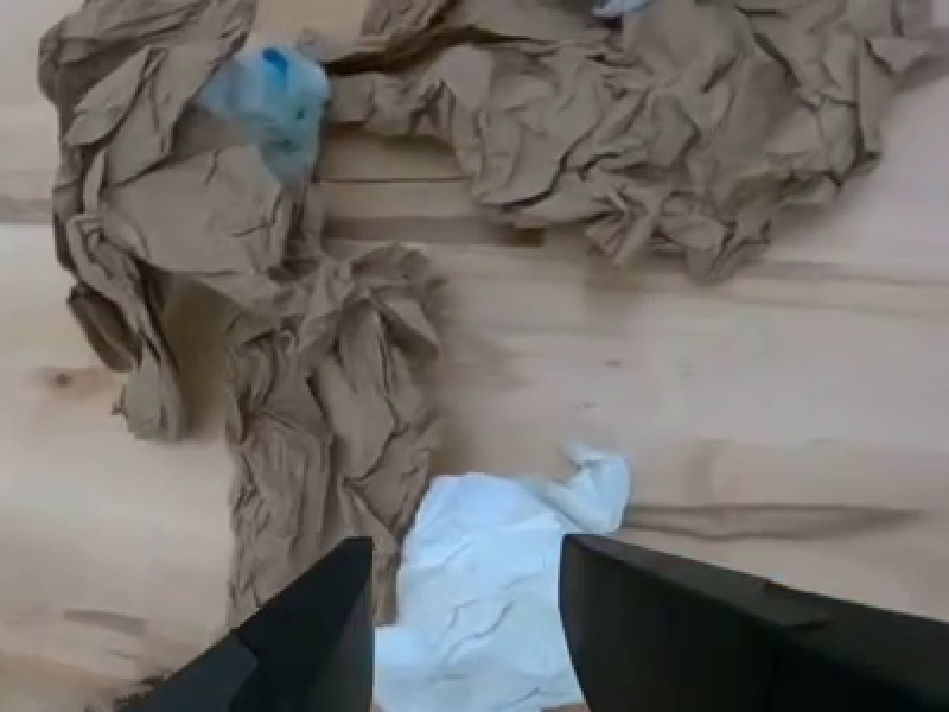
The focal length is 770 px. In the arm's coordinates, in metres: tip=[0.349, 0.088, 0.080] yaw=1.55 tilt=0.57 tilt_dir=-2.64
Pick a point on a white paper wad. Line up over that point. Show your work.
White paper wad: pixel (475, 604)
Where the gripper would land: (534, 551)
Gap right in the picture ≈ -0.014 m
Gap up in the picture ≈ -0.012 m
Picture right, in the arm's axes = (cos(yaw), sin(yaw)) = (cos(1.55), sin(1.55)) = (0.021, 1.000)
Picture up, in the arm's axes = (-sin(yaw), cos(yaw)) = (-1.000, 0.021)
Move = gap right × picture right + gap up × picture up = -0.014 × (0.021, 1.000) + (-0.012) × (-1.000, 0.021) = (0.012, -0.014) m
New position = tip + move = (0.349, 0.088) + (0.012, -0.014) = (0.361, 0.074) m
Length of the move = √(0.012² + (-0.014)²) = 0.018 m
Already lined up (within 0.02 m)? 0.018 < 0.02, so yes
